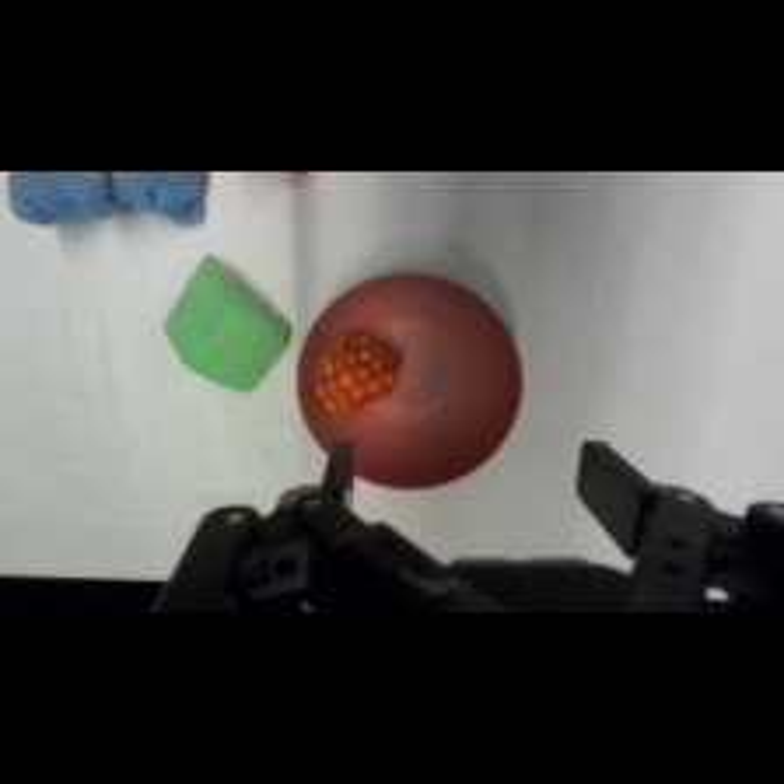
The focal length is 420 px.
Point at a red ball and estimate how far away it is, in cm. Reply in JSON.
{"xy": [355, 372], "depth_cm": 32.9}
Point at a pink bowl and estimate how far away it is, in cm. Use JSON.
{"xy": [460, 407], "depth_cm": 37.5}
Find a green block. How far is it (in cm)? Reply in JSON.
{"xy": [225, 323], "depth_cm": 33.9}
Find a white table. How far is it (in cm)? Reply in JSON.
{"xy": [666, 299], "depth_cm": 34.9}
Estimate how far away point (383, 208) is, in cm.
34.9
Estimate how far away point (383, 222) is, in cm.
35.2
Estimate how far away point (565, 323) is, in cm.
36.1
